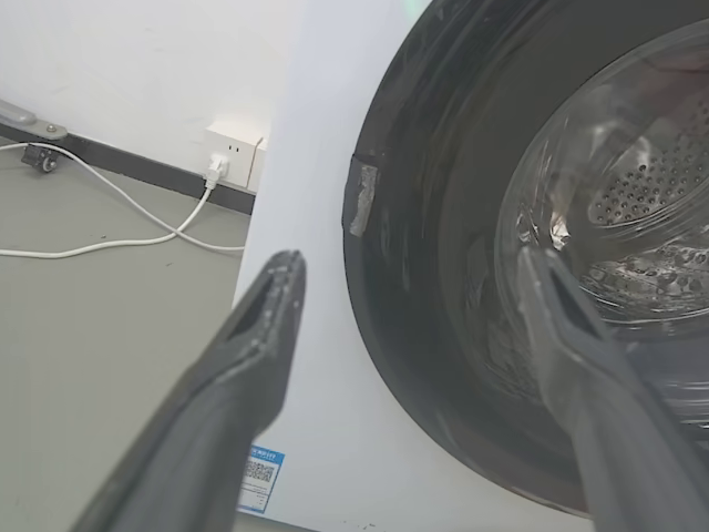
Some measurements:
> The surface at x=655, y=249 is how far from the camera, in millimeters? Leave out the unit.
406
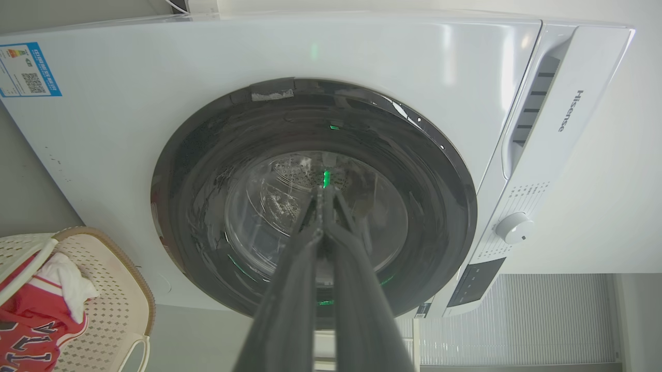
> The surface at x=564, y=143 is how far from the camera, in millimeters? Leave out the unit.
349
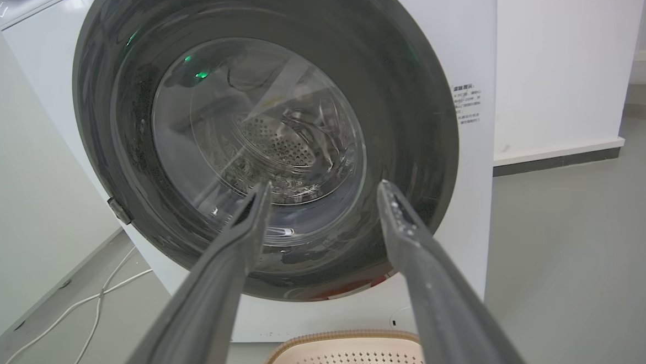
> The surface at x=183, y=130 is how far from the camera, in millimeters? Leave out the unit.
396
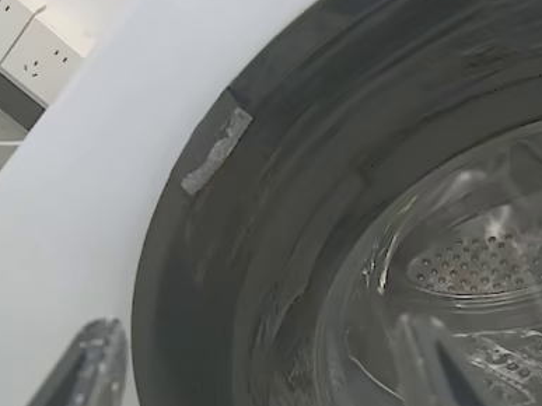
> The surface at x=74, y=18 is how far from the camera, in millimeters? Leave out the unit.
1017
